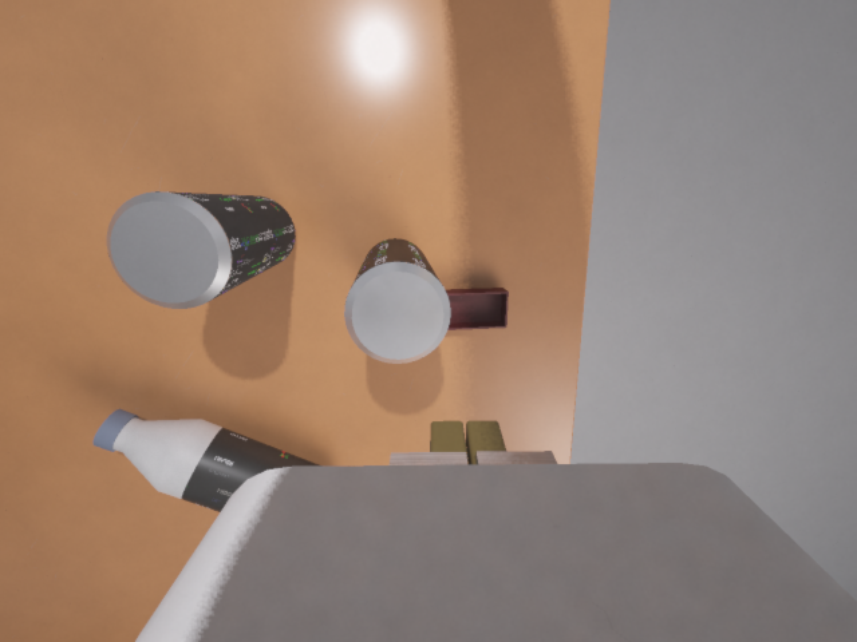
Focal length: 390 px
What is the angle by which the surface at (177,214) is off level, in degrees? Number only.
1

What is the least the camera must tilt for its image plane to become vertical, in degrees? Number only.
72

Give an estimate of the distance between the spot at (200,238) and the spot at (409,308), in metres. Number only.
0.10

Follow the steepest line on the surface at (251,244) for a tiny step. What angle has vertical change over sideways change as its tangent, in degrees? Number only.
90

